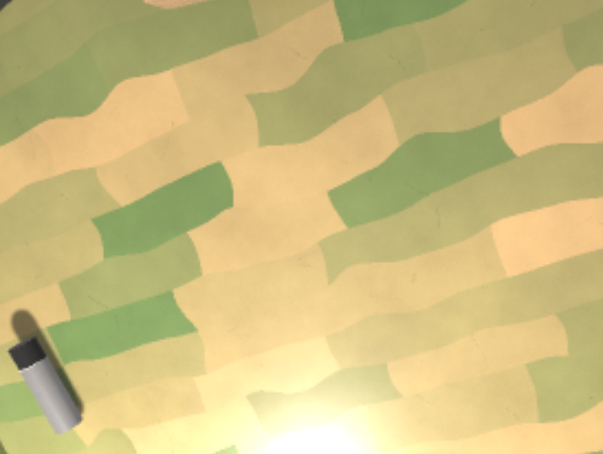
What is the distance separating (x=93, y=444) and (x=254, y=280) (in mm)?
185

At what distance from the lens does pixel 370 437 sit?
0.424m

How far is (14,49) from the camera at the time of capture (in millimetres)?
408

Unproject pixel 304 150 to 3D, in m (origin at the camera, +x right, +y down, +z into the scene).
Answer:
(0.002, -0.044, 0.391)

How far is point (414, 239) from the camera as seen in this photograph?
0.391 metres

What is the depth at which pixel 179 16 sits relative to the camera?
38.7 centimetres

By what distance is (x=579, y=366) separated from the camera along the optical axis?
15.39 inches

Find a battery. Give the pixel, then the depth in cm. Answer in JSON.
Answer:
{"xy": [45, 384], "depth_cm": 43.7}

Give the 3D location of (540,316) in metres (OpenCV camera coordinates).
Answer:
(0.143, 0.054, 0.389)

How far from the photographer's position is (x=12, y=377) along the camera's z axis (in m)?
0.463

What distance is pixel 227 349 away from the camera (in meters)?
0.428

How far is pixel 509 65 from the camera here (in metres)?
0.363
